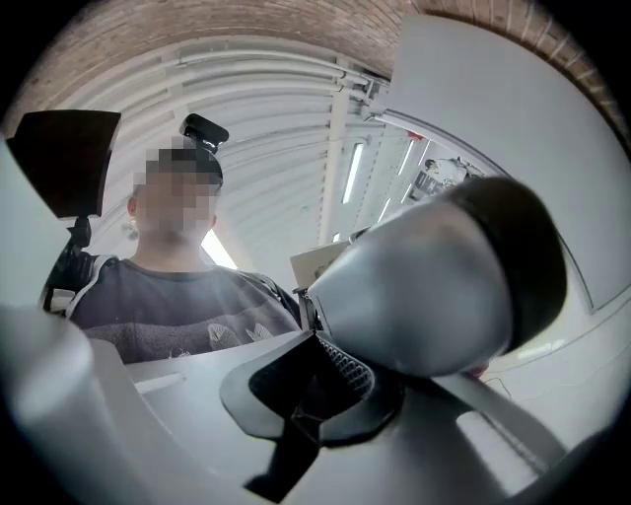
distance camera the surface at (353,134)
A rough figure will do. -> roughly 83 in
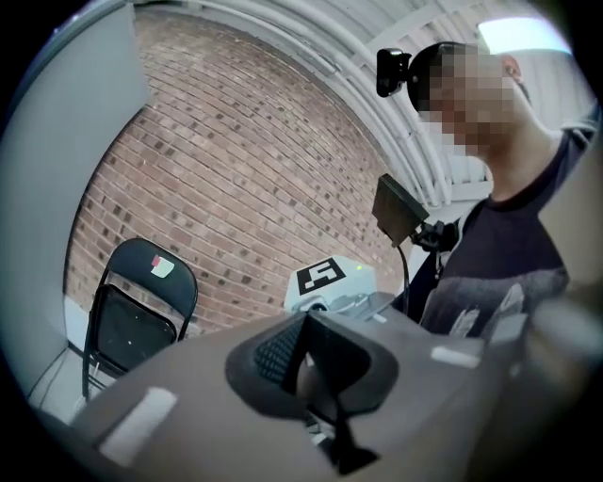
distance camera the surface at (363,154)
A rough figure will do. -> roughly 41 in
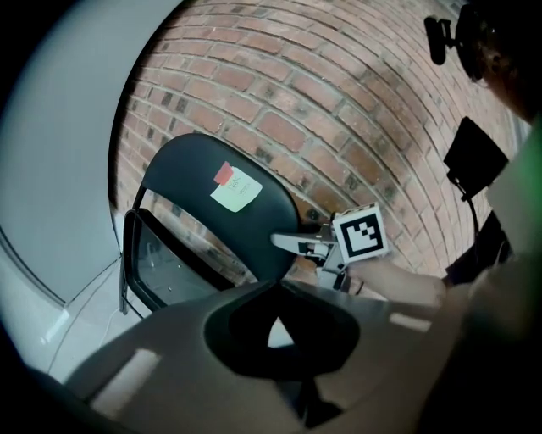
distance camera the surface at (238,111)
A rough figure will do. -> roughly 9 in
